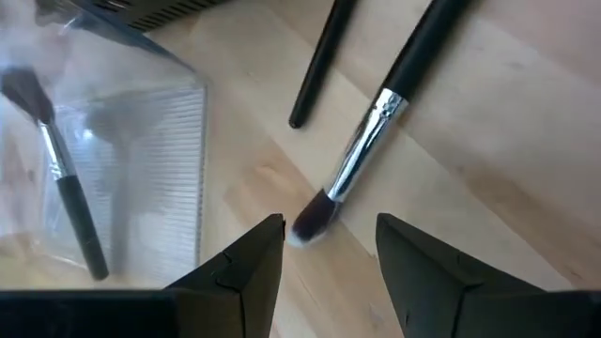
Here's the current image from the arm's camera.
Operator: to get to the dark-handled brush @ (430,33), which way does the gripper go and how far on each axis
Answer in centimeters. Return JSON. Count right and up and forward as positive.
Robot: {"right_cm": 3.6, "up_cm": 6.5, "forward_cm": 2.4}
